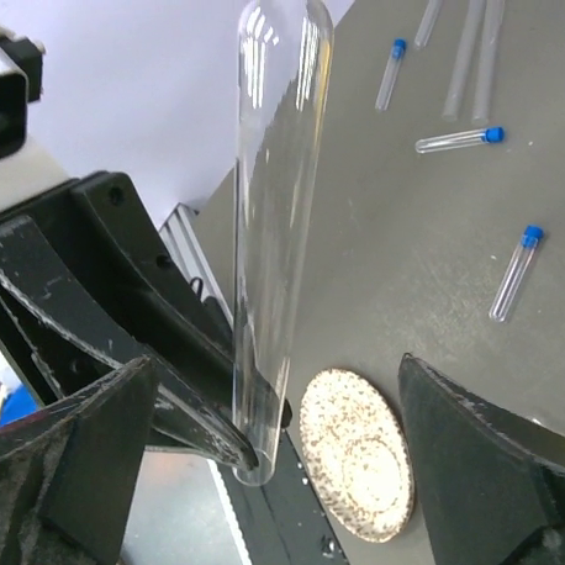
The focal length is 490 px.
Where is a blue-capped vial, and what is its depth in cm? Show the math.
Pixel: (397, 48)
Opposite edges: (380, 110), (401, 38)
Size in the image = √((401 - 380)² + (110 - 38)²) = 75 px
Real size ≈ 8.4 cm
Distance from the camera = focal length × real size / size in the image = 490 × 8.4 / 75 = 54.9 cm
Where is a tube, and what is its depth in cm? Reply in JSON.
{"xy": [291, 93], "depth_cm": 9.4}
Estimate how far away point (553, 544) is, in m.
0.062
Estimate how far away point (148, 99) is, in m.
0.665
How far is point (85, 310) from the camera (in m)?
0.171
